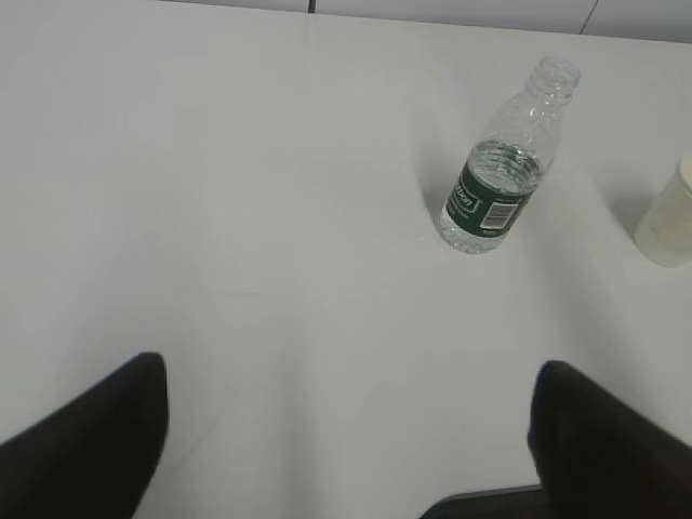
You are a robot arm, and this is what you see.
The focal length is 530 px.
To make the bottle at x=508, y=162's bounding box enclose the cup as well, do you extend it on the right or left side?
A: left
B: right
B
Would it be false to say the bottle at x=508, y=162 is to the right of the cup from the camera's view?
A: yes
B: no
A
